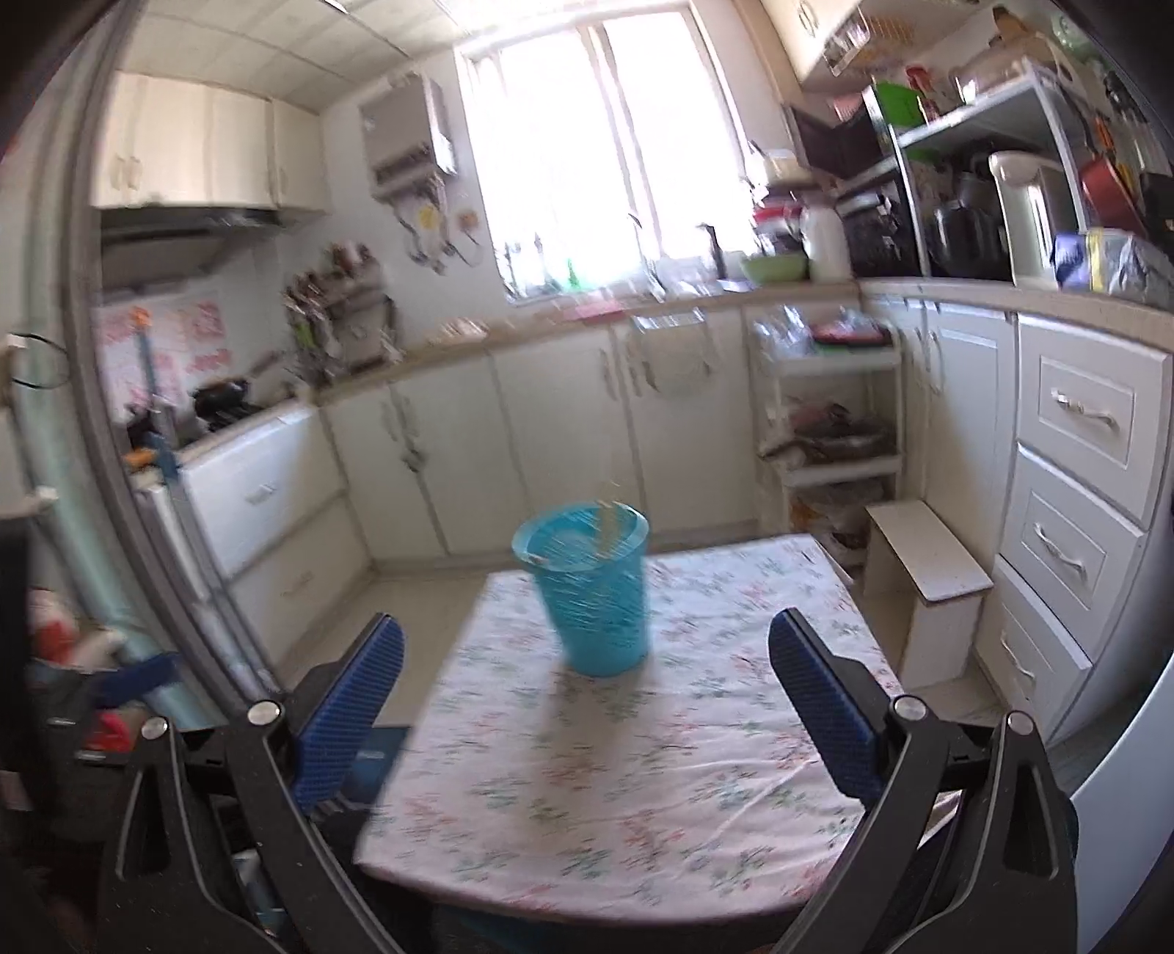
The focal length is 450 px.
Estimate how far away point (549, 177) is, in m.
1.497
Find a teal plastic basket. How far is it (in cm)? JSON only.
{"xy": [593, 594], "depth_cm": 41.0}
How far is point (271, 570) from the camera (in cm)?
113.2
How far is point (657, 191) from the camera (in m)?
1.471
